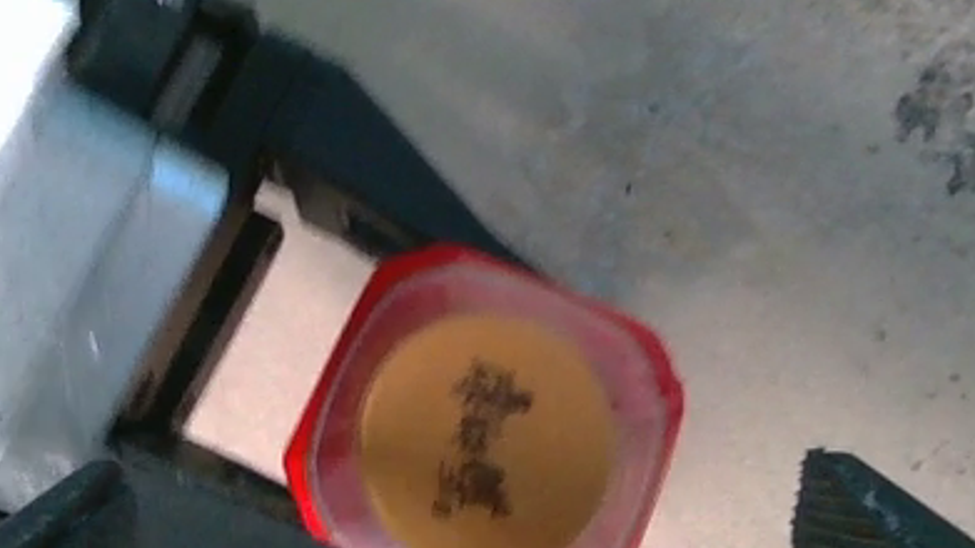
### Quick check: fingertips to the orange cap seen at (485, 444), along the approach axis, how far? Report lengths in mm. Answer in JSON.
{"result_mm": 12}

